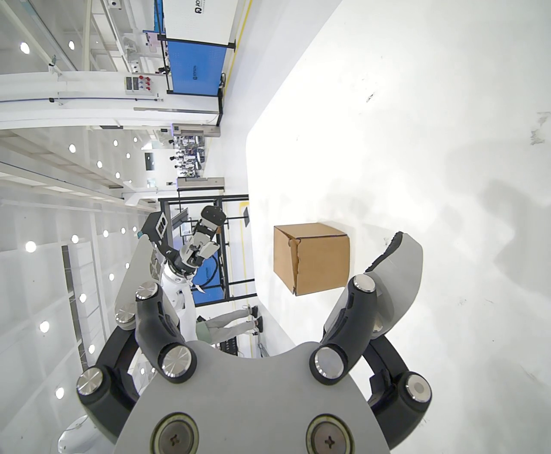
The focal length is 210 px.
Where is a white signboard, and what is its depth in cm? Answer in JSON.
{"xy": [203, 21], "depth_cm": 223.0}
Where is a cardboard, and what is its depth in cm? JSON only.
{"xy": [311, 254], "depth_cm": 28.7}
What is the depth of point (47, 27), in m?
2.67
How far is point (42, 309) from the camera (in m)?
3.13
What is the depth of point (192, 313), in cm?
54.1
